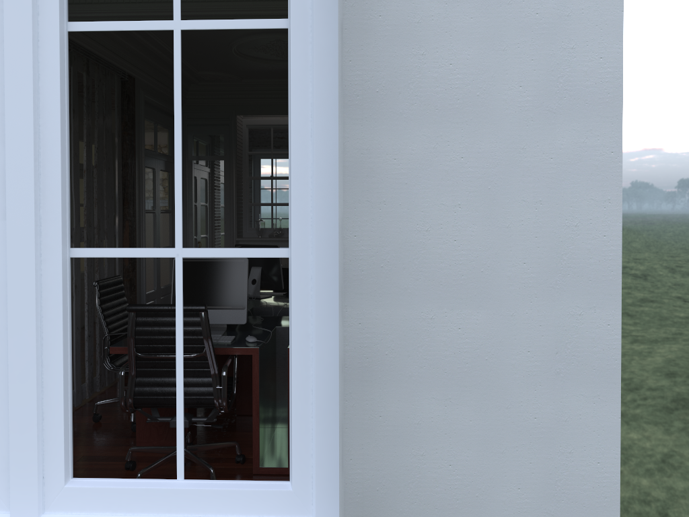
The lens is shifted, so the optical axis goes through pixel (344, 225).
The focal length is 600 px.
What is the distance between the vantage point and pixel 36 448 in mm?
1424

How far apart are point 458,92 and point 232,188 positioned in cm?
577

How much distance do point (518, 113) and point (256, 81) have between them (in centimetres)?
553

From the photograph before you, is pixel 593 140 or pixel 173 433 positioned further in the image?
pixel 173 433

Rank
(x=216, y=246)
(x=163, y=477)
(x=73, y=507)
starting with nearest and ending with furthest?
(x=73, y=507), (x=163, y=477), (x=216, y=246)

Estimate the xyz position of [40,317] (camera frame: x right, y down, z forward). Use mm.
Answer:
(-729, 221, 1431)

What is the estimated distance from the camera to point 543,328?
4.94 feet

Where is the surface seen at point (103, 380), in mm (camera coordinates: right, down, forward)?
(-2043, 1320, 5059)

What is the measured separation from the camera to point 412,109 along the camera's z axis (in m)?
1.51

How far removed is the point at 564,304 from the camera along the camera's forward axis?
1504mm

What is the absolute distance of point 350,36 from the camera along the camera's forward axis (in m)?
1.51

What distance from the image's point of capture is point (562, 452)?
4.96ft

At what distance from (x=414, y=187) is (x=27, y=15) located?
101 cm

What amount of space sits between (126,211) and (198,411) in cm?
203

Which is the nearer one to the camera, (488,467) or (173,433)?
(488,467)

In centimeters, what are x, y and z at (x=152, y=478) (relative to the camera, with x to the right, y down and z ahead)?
(-109, 143, 338)

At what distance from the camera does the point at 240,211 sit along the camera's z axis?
23.8 feet

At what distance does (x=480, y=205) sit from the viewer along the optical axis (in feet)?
4.95

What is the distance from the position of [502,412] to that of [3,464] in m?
1.24

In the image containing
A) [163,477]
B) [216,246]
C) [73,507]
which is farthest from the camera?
[216,246]

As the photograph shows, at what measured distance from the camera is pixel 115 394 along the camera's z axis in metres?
4.96

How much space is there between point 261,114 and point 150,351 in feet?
14.2

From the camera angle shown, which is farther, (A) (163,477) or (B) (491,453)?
(A) (163,477)
